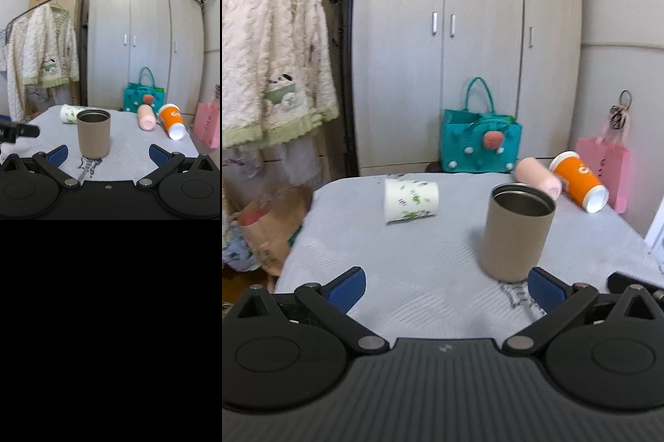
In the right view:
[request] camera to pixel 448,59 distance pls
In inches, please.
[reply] 33.9 inches.
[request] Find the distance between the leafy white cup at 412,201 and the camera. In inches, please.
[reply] 14.7 inches.
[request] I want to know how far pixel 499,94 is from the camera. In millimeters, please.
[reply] 991 millimeters.
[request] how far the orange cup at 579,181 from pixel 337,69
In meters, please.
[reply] 1.105 meters.
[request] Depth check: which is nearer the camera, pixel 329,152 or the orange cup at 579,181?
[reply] The orange cup at 579,181.
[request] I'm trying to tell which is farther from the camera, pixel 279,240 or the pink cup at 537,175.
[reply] Pixel 279,240.
